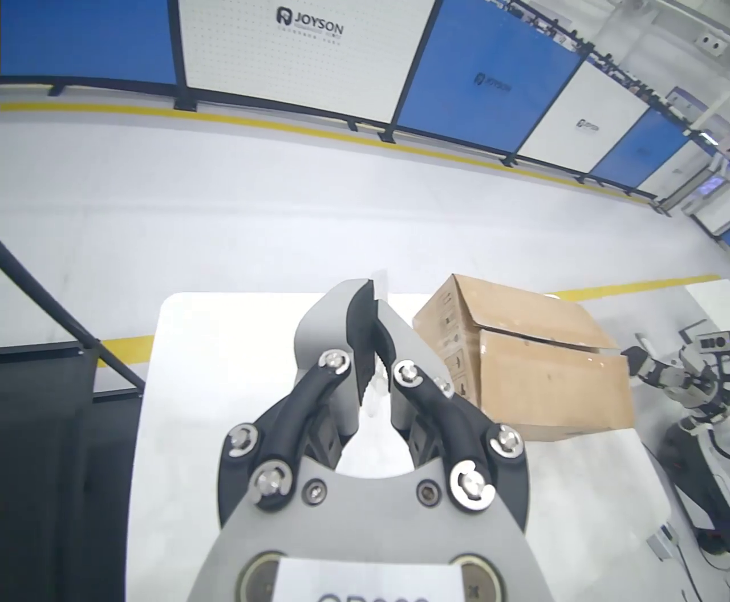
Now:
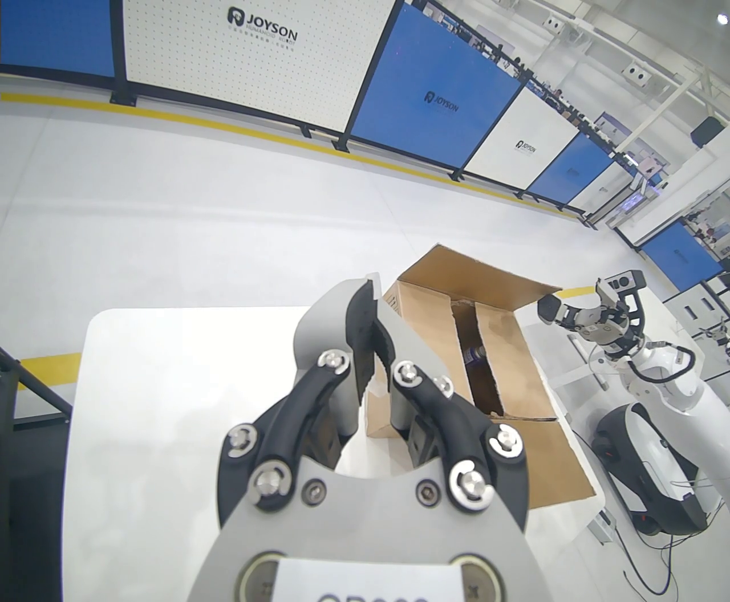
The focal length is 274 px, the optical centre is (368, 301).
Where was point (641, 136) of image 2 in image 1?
[719, 112]
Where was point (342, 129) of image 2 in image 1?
[388, 119]
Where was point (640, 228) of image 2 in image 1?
[721, 216]
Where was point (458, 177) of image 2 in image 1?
[511, 162]
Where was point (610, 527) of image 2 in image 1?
[671, 542]
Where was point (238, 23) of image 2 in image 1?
[287, 22]
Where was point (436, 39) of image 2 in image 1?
[486, 17]
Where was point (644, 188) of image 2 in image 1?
[724, 170]
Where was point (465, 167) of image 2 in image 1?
[519, 151]
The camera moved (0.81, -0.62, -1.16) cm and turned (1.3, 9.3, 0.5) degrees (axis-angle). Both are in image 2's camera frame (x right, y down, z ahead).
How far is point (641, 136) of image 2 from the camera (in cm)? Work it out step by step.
Same point in image 1: (719, 112)
Lens distortion: too large to triangulate
Estimated depth ≈ 376.5 cm
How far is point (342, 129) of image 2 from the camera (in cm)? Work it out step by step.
Same point in image 1: (388, 119)
Lens distortion: small
With the camera's turn undone = (388, 119) rotated by (-1.3, -9.3, -0.5) degrees = (342, 128)
Disparity in y = 128 - 129 = -1 px, too small to triangulate
Estimated depth ≈ 217.4 cm
